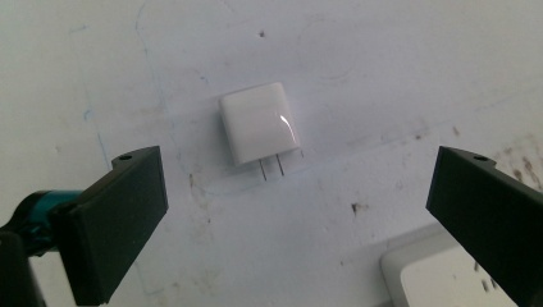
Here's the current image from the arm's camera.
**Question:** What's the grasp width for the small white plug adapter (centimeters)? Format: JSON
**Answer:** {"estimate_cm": 4.5}

